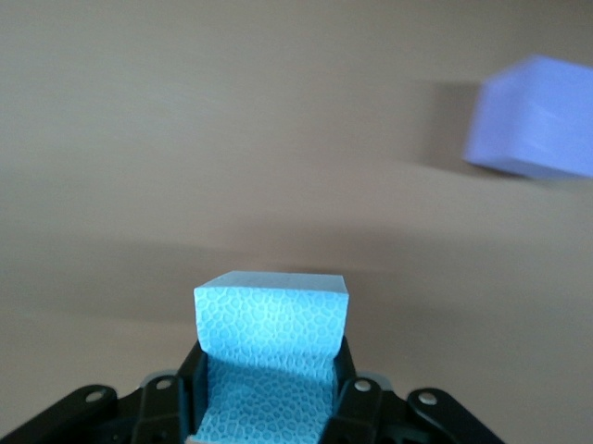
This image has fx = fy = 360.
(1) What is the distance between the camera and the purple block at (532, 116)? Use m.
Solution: 0.208 metres
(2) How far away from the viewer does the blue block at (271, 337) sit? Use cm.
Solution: 13.8 centimetres
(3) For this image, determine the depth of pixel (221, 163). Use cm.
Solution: 26.8 centimetres
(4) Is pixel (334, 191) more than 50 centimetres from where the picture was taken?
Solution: no
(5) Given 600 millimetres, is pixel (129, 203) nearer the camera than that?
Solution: yes
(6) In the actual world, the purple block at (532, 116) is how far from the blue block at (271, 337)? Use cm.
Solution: 19.5 centimetres
